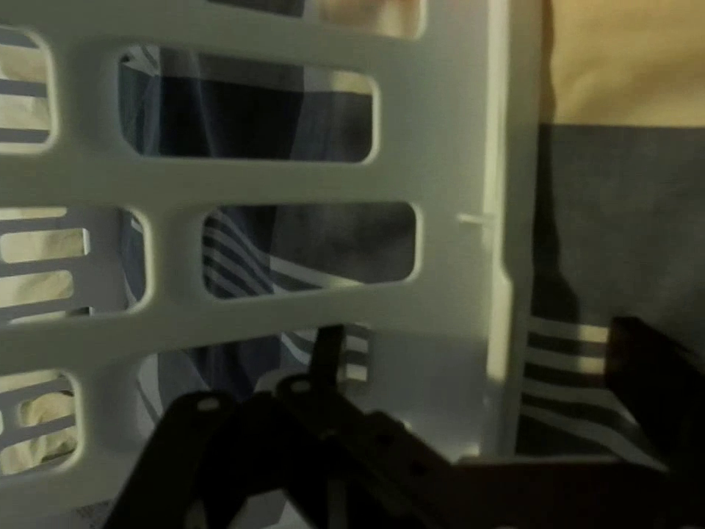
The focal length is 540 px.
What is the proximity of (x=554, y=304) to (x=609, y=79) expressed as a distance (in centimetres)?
5.8

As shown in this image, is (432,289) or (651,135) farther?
(432,289)

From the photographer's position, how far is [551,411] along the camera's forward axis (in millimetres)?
149

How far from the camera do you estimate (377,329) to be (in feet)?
0.499

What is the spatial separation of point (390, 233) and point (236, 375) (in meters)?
0.139

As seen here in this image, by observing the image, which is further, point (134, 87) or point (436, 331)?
point (134, 87)

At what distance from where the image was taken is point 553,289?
0.142 m

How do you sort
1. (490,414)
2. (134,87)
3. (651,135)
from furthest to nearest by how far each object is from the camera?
(134,87)
(490,414)
(651,135)

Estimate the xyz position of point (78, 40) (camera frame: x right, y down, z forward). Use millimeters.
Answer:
(-51, -42, 103)

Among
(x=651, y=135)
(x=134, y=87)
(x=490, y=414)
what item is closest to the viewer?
(x=651, y=135)

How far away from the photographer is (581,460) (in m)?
0.095

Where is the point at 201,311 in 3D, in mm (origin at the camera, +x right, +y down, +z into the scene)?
(-34, 11, 125)

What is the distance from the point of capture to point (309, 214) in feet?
0.631

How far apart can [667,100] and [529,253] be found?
4.9cm

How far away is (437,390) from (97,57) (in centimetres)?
11.9

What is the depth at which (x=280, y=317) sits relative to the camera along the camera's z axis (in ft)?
0.456

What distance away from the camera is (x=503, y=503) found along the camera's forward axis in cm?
7.7

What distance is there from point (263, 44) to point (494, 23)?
0.059m

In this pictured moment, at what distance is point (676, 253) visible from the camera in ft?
0.384

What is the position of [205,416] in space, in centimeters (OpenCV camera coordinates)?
(-2.9, 3.0, 10.7)

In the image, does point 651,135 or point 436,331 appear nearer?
point 651,135

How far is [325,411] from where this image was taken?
107 millimetres

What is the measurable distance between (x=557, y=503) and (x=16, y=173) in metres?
0.110
